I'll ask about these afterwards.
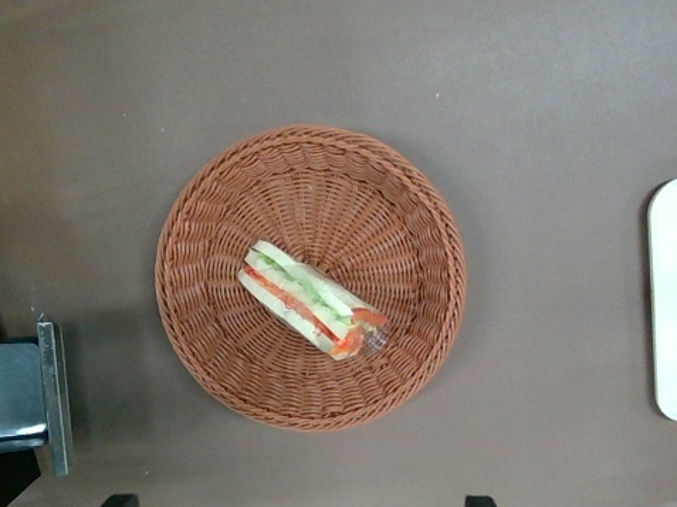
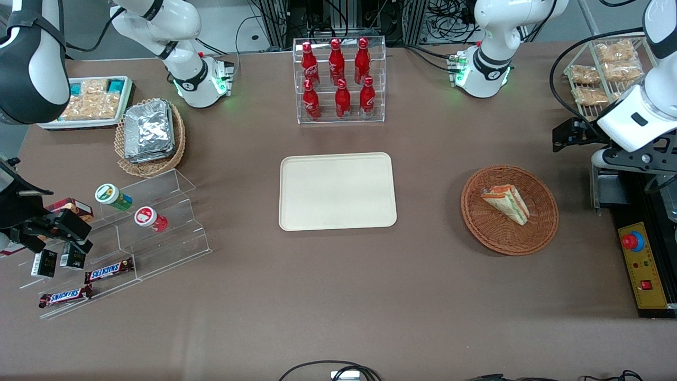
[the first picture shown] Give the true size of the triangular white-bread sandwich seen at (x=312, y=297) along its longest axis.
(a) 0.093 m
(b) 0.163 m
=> b
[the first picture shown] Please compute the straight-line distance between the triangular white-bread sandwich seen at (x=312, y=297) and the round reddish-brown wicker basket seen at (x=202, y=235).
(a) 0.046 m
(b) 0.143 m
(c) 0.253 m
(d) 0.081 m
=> b
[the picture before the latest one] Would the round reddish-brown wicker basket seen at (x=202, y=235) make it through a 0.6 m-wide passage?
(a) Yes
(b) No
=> a
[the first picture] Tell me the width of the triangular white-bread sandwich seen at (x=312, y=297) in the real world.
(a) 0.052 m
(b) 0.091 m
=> a
